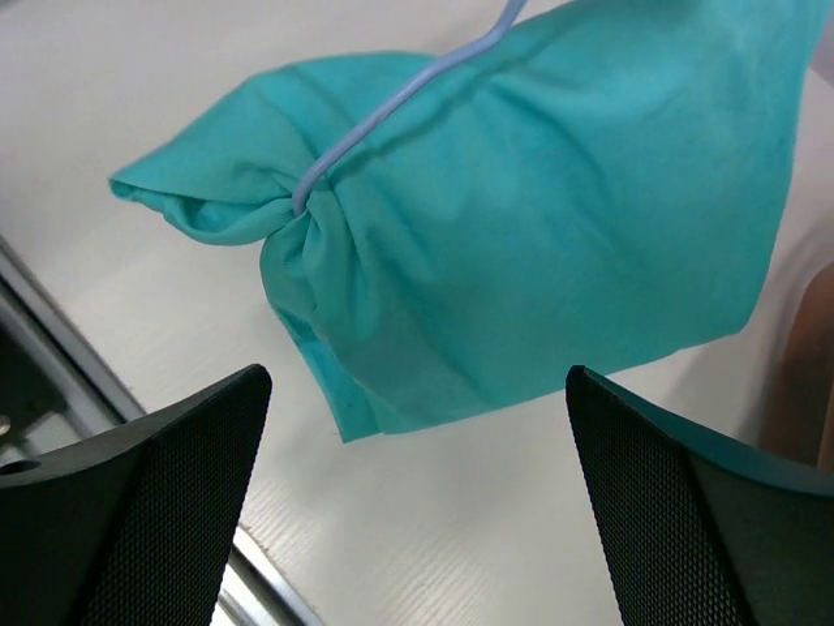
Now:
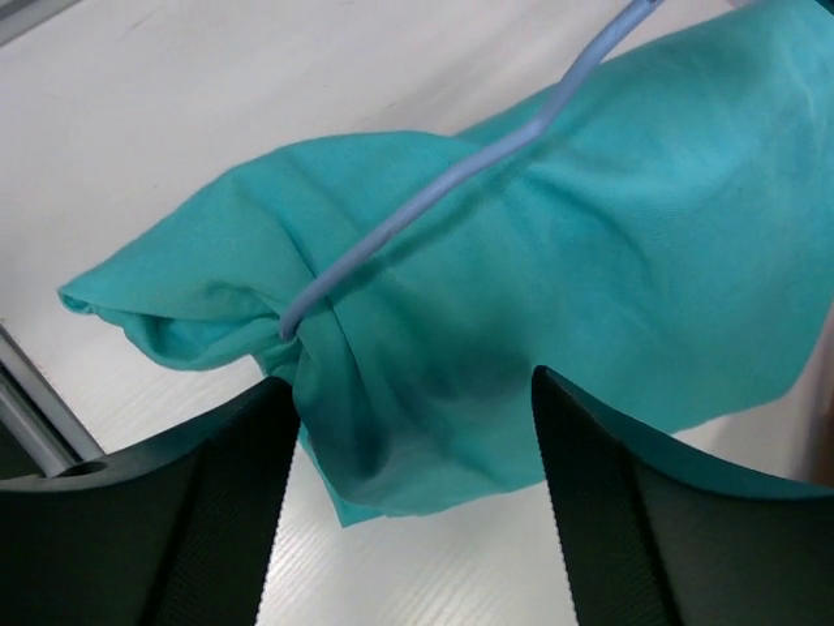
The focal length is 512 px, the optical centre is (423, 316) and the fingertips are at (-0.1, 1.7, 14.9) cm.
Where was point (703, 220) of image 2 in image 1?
[648, 137]
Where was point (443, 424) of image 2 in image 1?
[428, 314]
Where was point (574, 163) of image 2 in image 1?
[531, 78]
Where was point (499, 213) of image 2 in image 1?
[469, 118]
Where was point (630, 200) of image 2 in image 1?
[581, 112]
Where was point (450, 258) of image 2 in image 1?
[429, 154]
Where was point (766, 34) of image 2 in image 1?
out of view
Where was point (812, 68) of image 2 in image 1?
[738, 7]
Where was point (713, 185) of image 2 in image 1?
[654, 104]
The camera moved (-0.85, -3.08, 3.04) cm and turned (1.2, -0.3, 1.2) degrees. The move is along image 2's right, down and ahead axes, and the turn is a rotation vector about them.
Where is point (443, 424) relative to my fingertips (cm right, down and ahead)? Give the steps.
Match in image 1: (428, 314)
Lens distortion: small
Without the rotation = (428, 314) rotated by (-1.2, 0.3, -1.2) degrees = (431, 325)
Disparity in y = 325 − 424 = -99 px
Pixels from centre = 325 − 316 = 9 px
Depth = (focal length × move down − pixels from centre × move ahead) ÷ disparity = (512 × (-3.08) − 9 × 3.04) ÷ (-99) = (-1576.96 − 27.36) ÷ (-99) = -1604.32 ÷ (-99) = 16.2 cm
Right of the camera = (x − centre x) × depth ÷ focal length = (443 − 423) × 16.2 ÷ 512 = 0.6 cm
Down from the camera = (y − centre y) × depth ÷ focal length = (424 − 316) × 16.2 ÷ 512 = 3.4 cm
Offset = (right, down, depth) − fingertips = (0.6, 3.4, 16.2) − (-0.1, 1.7, 14.9) = (0.7, 1.7, 1.3) cm
Would the fingertips close on that exact spot? no
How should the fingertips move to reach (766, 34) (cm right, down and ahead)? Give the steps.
Match in image 1: out of view, so can't triangulate
Depth by eye ≈ 15.7 cm
Right of the camera ≈ 10.7 cm
Down from the camera ≈ -8.8 cm
Offset = (right, down, depth) − fingertips = (10.7, -8.8, 15.7) − (-0.1, 1.7, 14.9) = (10.8, -10.5, 0.8) cm
Would the fingertips close on that exact spot? no
